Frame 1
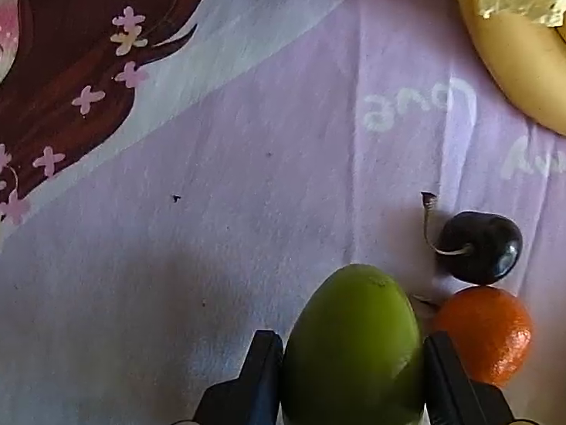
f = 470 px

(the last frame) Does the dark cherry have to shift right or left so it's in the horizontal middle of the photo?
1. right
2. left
2
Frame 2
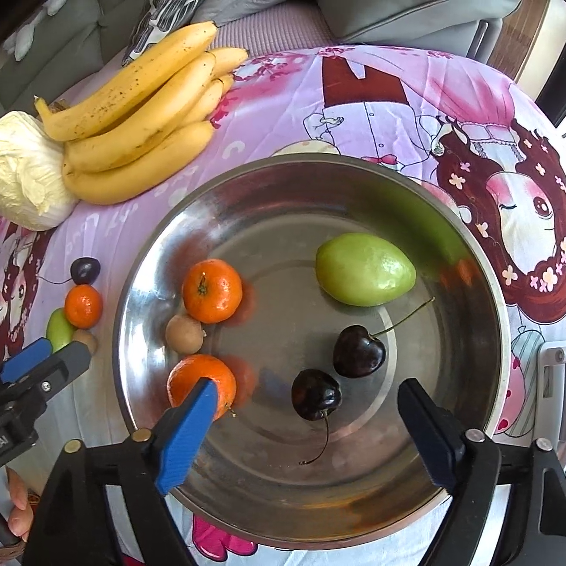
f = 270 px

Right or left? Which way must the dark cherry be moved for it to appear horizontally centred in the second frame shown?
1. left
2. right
2
